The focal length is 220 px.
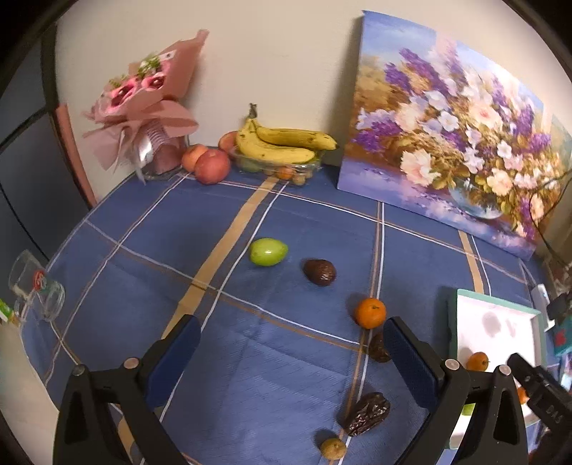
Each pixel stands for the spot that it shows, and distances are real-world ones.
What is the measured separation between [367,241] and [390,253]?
0.04 meters

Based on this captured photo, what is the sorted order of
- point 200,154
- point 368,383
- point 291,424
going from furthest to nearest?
point 200,154
point 368,383
point 291,424

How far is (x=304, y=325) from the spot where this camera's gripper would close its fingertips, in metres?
0.14

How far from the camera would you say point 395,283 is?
292 mm

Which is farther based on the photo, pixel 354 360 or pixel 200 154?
pixel 200 154

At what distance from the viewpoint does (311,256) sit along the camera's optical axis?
0.32 meters

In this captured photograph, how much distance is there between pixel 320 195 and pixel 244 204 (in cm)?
14.5

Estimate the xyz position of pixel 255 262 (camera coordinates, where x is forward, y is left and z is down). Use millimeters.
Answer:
(291, 45, 15)

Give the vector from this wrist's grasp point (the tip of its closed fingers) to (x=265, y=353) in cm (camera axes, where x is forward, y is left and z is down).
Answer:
(9.8, 2.7, 8.1)

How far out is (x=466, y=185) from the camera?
32.1 centimetres

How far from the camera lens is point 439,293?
28.0cm

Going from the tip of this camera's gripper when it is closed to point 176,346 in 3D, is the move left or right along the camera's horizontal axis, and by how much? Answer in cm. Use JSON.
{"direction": "left", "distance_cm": 4.7}

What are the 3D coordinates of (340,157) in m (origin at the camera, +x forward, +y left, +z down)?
(0.478, -0.123, -0.222)

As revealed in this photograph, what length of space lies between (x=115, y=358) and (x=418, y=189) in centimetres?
58.2

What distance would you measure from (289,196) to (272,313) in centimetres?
23.2

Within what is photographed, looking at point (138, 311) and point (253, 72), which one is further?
point (253, 72)

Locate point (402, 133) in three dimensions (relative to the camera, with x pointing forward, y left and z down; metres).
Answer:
(0.321, -0.208, -0.216)

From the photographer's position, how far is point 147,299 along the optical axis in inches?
10.14

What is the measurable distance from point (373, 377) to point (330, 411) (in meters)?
0.06

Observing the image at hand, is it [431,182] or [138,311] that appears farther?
[431,182]

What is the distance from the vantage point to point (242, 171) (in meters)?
0.46

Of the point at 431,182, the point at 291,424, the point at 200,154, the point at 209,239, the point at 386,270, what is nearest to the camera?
the point at 291,424

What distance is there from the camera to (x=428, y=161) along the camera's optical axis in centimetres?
33.2

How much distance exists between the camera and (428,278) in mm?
296

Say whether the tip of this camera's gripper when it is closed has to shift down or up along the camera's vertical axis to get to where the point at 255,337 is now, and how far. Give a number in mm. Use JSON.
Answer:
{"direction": "down", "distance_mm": 65}

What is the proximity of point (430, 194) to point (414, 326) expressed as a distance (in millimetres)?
272

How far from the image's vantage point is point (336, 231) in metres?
0.35
